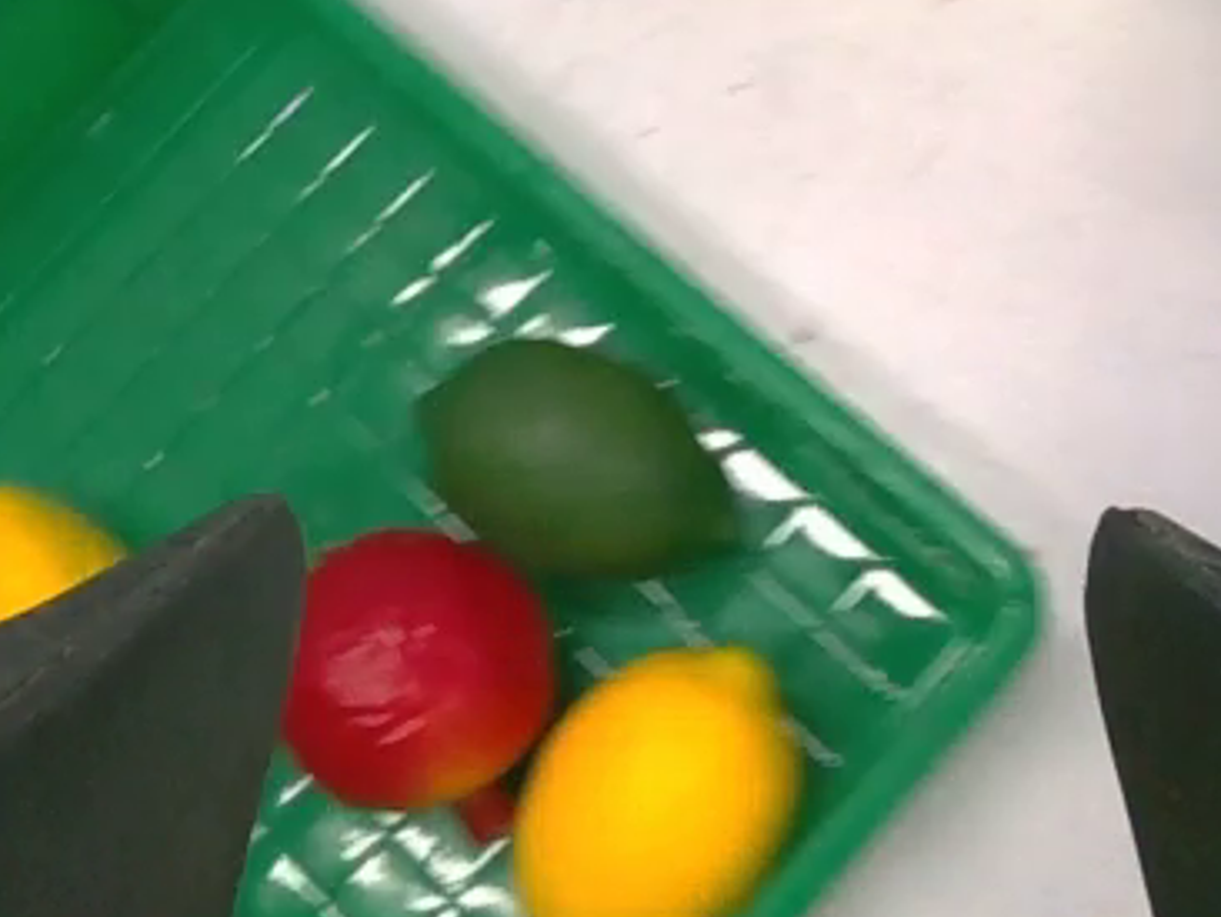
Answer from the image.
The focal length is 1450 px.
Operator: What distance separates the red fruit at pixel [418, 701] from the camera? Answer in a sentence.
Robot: The depth is 0.36 meters.
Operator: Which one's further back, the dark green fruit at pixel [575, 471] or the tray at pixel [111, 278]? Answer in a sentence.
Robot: The tray is the farther one.
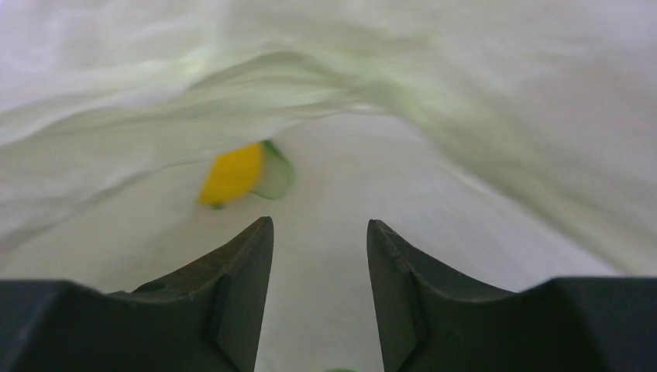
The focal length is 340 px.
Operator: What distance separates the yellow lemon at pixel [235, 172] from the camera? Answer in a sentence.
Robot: The depth is 0.22 meters.
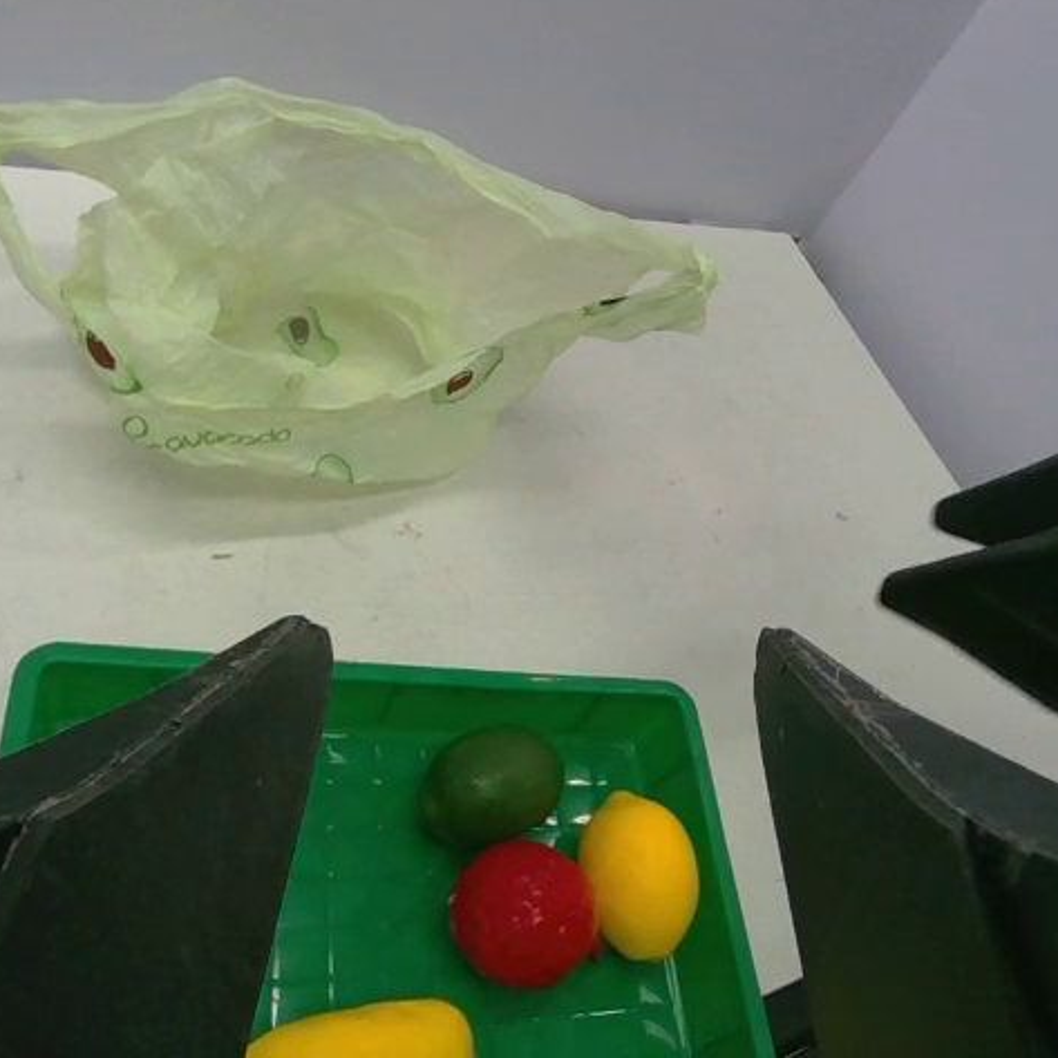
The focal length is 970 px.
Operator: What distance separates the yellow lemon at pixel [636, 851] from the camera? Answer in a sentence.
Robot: The depth is 0.53 meters.
